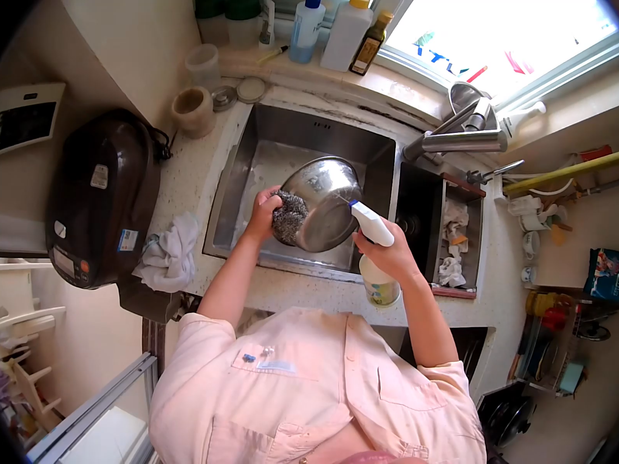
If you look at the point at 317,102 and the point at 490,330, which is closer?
the point at 317,102

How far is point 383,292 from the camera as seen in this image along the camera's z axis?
41.2 cm

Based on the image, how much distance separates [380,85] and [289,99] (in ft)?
0.83

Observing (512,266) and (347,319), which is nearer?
(347,319)

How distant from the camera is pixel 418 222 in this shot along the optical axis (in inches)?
32.37

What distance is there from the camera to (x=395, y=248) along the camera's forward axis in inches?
13.06

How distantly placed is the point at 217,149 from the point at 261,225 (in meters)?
0.27

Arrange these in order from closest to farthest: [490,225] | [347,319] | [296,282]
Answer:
[347,319], [296,282], [490,225]

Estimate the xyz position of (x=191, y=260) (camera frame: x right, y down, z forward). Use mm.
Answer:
(-266, 64, 485)

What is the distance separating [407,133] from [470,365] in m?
0.94

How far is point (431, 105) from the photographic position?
57.3 cm

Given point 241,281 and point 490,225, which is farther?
point 490,225

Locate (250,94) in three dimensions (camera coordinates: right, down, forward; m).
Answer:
(-0.155, -0.355, 0.527)

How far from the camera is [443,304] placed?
0.59 m

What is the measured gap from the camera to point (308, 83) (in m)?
0.56

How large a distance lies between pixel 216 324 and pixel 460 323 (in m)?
0.70

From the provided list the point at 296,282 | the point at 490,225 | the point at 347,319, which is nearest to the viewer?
the point at 347,319

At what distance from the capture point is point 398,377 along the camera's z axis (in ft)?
0.86

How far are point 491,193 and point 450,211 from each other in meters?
0.22

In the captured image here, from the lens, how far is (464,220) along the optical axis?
0.67m

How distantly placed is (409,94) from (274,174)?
1.669 feet

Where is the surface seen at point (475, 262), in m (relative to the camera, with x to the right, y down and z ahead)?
(0.545, 0.099, 0.636)

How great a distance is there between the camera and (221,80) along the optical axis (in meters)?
0.54
